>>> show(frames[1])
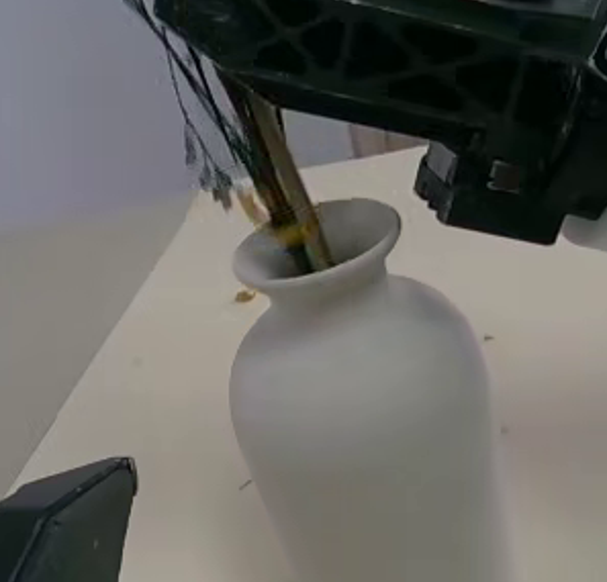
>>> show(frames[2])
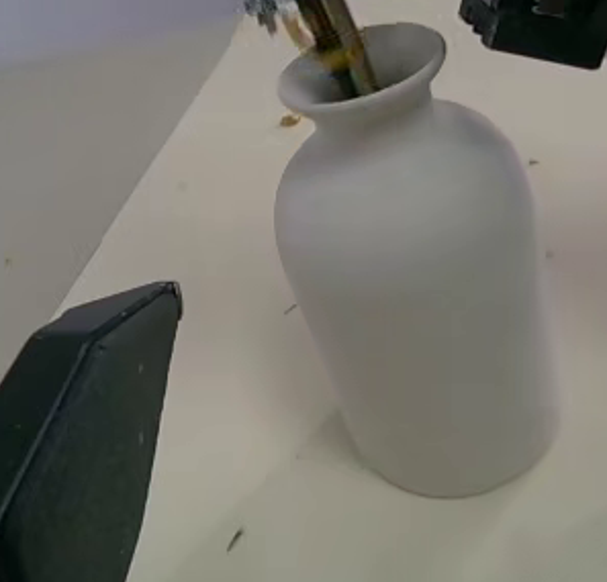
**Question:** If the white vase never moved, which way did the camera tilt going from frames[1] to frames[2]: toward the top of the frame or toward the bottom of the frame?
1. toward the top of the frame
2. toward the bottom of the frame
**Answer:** 2. toward the bottom of the frame

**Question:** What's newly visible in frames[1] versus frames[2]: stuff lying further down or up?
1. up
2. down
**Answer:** 1. up

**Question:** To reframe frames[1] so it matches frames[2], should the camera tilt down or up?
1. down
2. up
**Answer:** 1. down

